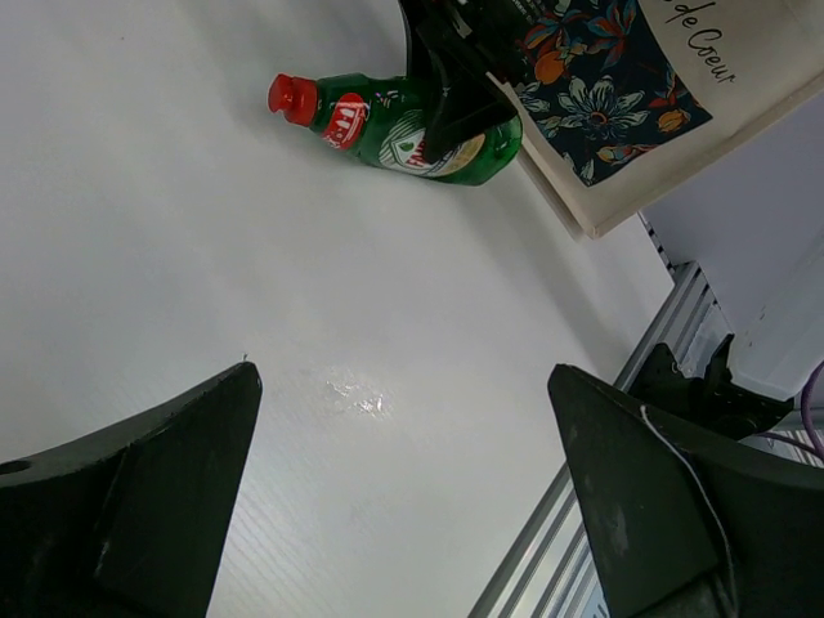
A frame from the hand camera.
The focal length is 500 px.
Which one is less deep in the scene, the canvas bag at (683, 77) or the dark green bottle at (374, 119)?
The dark green bottle
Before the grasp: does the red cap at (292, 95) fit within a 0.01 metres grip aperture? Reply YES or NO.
NO
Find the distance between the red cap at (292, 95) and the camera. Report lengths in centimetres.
~32.8 centimetres
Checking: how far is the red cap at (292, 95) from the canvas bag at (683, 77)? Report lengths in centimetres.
~32.7 centimetres
